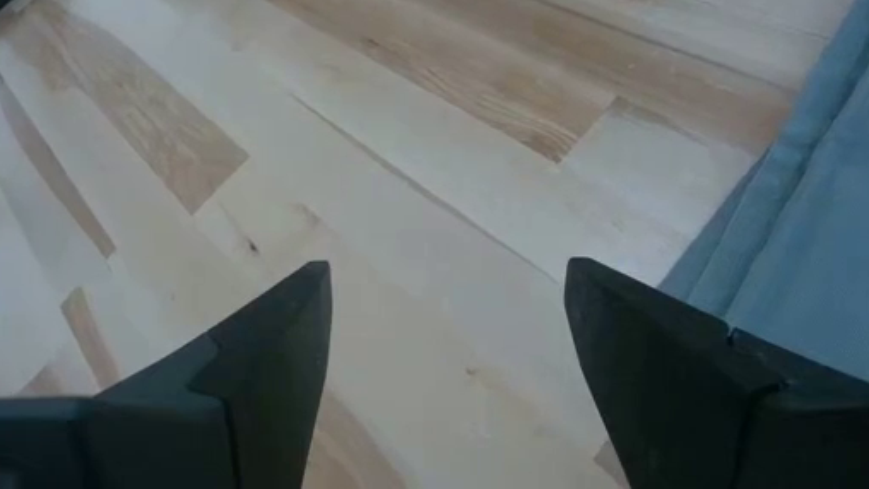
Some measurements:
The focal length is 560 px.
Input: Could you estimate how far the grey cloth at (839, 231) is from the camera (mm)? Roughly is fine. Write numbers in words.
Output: One hundred eighty-five millimetres.
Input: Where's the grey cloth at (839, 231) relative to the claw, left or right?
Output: Right.
